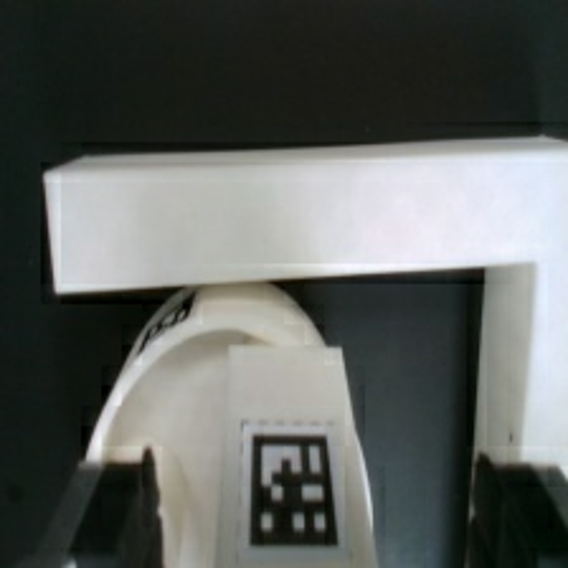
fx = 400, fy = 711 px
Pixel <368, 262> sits 125 millimeters from the camera.
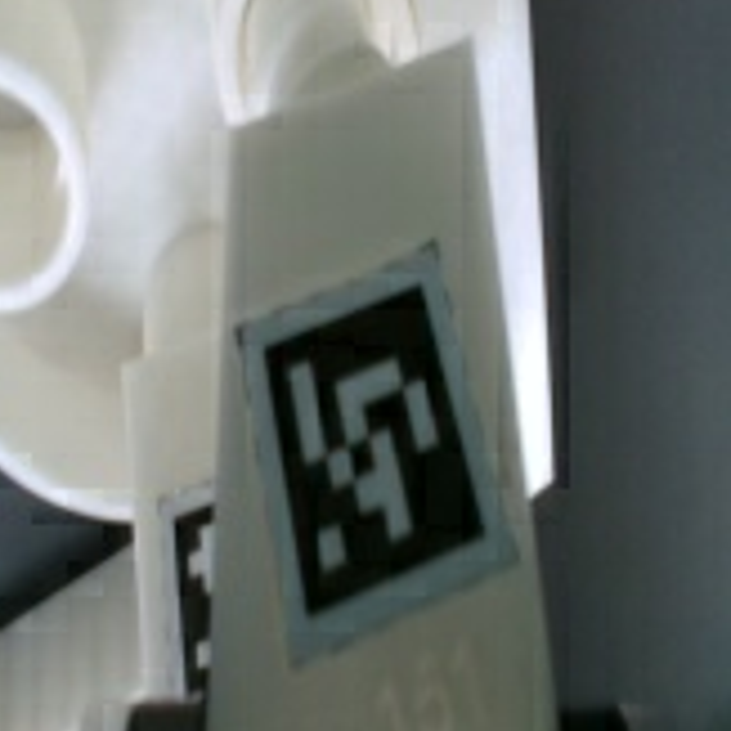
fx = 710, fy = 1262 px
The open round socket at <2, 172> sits 140 millimeters from the camera.
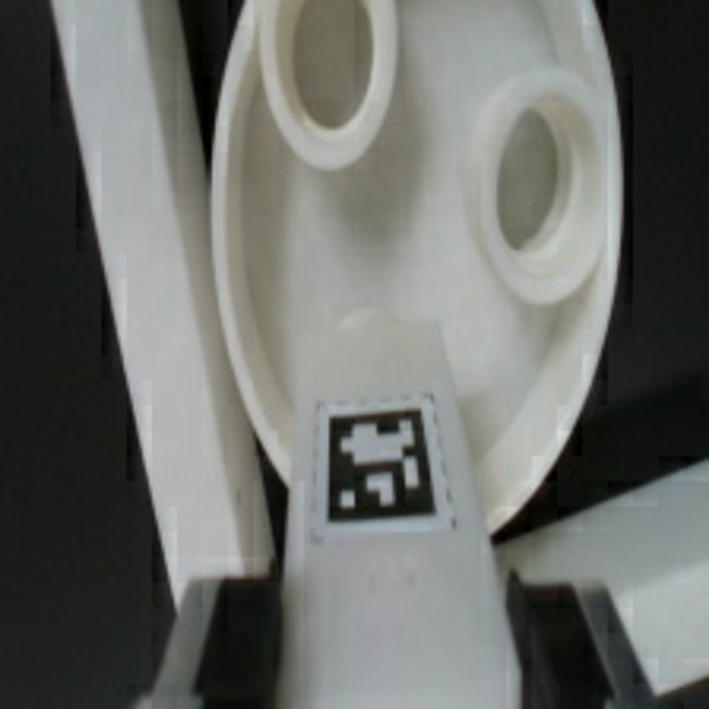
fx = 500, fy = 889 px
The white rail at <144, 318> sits 130 millimeters from the camera.
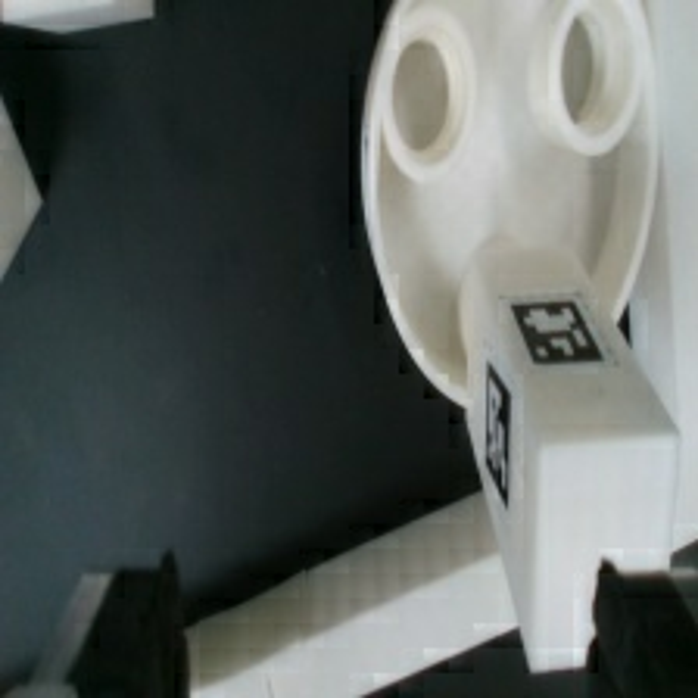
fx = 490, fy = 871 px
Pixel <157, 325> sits 206 millimeters from the camera.
